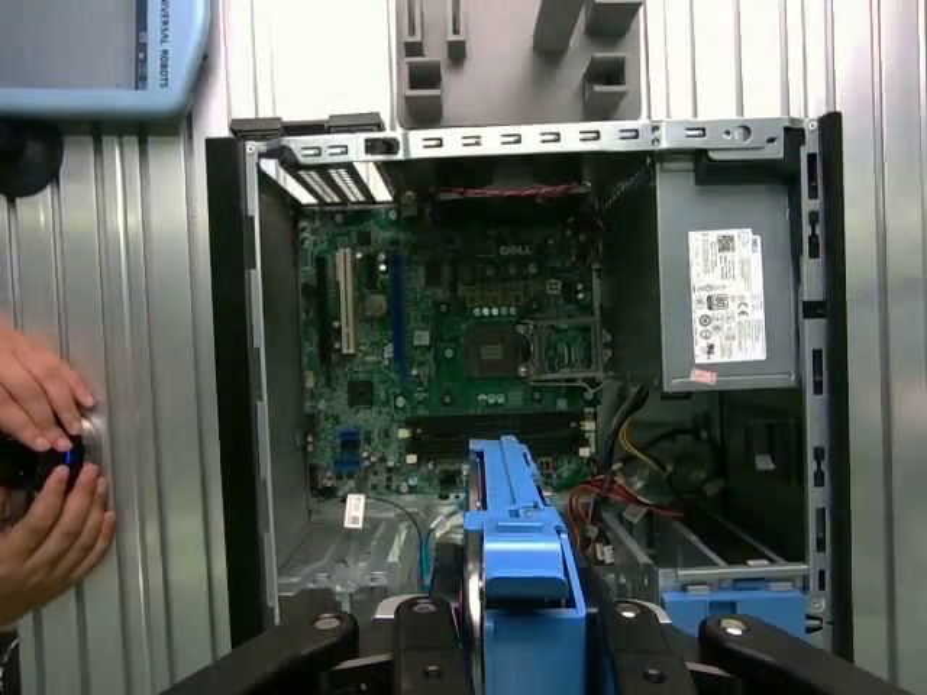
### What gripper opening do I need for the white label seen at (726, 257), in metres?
The white label seen at (726, 257): about 0.043 m.

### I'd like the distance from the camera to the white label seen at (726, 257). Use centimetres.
33.4 cm, roughly.

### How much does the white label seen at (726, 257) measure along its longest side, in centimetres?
Roughly 7.6 cm.

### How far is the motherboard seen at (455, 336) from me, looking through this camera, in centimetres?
It's roughly 47.7 cm from the lens.

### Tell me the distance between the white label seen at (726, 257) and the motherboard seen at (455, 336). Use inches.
Close to 8.6 in.

